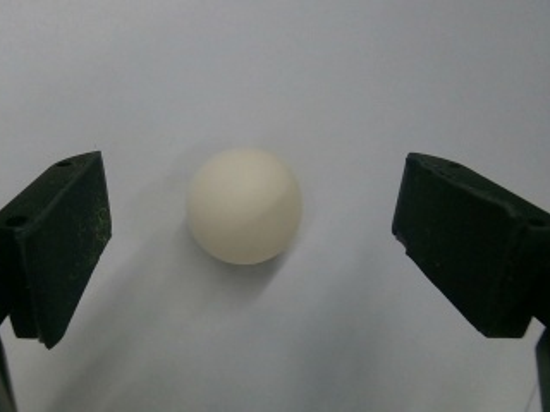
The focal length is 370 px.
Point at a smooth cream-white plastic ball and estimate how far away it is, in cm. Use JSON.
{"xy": [244, 196], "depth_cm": 11.2}
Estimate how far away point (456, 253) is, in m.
0.08
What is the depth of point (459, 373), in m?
0.14
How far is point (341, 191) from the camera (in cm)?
16.1
